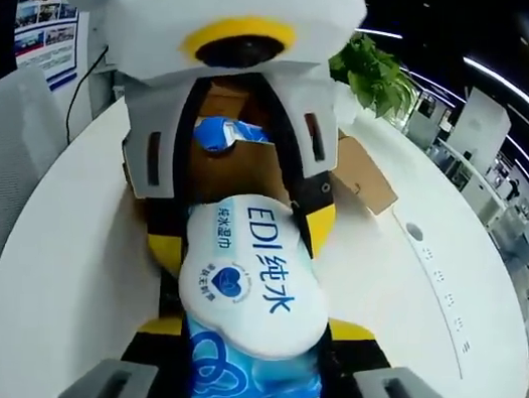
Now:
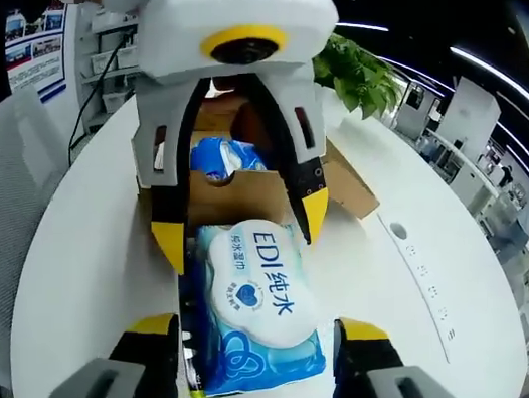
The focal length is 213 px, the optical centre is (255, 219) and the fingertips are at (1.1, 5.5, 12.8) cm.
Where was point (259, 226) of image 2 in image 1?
[257, 201]
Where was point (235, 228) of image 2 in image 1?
[226, 201]
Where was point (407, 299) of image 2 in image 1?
[423, 306]
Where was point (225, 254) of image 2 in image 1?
[207, 228]
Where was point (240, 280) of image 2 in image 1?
[221, 261]
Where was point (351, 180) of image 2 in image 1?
[368, 167]
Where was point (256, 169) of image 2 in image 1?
[260, 142]
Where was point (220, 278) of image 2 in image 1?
[194, 257]
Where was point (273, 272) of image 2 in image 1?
[267, 255]
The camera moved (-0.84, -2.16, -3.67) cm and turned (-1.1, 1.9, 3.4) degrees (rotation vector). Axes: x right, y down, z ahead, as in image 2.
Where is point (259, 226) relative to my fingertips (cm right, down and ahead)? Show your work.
Same point in image 1: (257, 201)
Lens distortion: small
With the camera's turn undone = (257, 201) rotated by (1.1, -1.9, -3.4) degrees = (249, 197)
Parallax in y = 197 − 226 = -29 px
Pixels from centre = 197 − 219 = -22 px
Depth = (focal length × move down − pixels from centre × move ahead) / parallax = (213 × (-2.16) − (-22) × (-3.67)) / (-29) = (-460.08 − 80.74) / (-29) = -540.82 / (-29) = 18.6 cm
Right of the camera = (x − centre x) × depth / focal length = (259 − 255) × 18.6 / 213 = 0.3 cm
Down from the camera = (y − centre y) × depth / focal length = (226 − 219) × 18.6 / 213 = 0.6 cm
From the fingertips = (right, down, depth) − fingertips = (0.3, 0.6, 18.6) − (1.1, 5.5, 12.8) = (-0.8, -4.9, 5.8) cm
Between the fingers? no
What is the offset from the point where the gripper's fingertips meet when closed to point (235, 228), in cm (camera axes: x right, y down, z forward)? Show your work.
Same point in image 1: (226, 201)
Lens distortion: small
With the camera's turn undone = (226, 201) rotated by (1.1, -1.9, -3.4) degrees = (218, 199)
Parallax in y = 199 − 228 = -29 px
Pixels from centre = 199 − 219 = -20 px
Depth = (focal length × move down − pixels from centre × move ahead) / parallax = (213 × (-2.16) − (-20) × (-3.67)) / (-29) = (-460.08 − 73.4) / (-29) = -533.48 / (-29) = 18.4 cm
Right of the camera = (x − centre x) × depth / focal length = (235 − 255) × 18.4 / 213 = -1.7 cm
Down from the camera = (y − centre y) × depth / focal length = (228 − 219) × 18.4 / 213 = 0.8 cm
From the fingertips = (right, down, depth) − fingertips = (-1.7, 0.8, 18.4) − (1.1, 5.5, 12.8) = (-2.8, -4.7, 5.6) cm
Between the fingers? no
